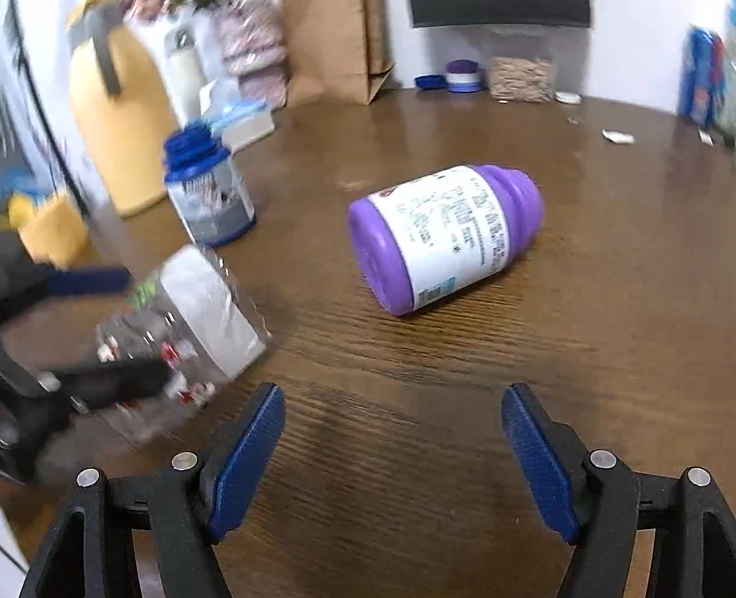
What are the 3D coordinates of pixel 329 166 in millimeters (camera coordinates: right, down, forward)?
(-42, -139, 368)

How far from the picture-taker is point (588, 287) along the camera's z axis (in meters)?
0.189

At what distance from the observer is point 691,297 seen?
162 mm

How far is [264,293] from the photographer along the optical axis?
24.0 cm

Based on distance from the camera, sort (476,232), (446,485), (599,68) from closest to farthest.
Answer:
1. (446,485)
2. (476,232)
3. (599,68)

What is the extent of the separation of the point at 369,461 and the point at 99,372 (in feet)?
0.373

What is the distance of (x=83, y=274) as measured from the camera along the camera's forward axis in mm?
164

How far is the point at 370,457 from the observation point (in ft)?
0.488

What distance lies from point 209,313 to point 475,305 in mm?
138

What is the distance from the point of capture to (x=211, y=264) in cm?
16.3

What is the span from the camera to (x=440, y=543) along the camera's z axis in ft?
0.380

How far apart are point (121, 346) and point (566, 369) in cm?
20.8

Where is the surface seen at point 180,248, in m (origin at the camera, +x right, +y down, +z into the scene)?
(-0.178, -0.046, 0.312)

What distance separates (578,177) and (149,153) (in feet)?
1.604

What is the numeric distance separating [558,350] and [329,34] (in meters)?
0.590

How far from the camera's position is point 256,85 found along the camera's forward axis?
1.941ft

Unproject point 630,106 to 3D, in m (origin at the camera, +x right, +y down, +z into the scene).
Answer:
(0.412, -0.305, 0.409)

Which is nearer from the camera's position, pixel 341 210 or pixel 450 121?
pixel 341 210

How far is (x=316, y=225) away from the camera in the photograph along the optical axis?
28.7cm

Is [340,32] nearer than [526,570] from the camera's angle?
No

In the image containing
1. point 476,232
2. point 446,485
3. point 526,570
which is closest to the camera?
point 526,570

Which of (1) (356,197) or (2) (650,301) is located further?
(1) (356,197)

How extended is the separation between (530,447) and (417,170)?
287 millimetres
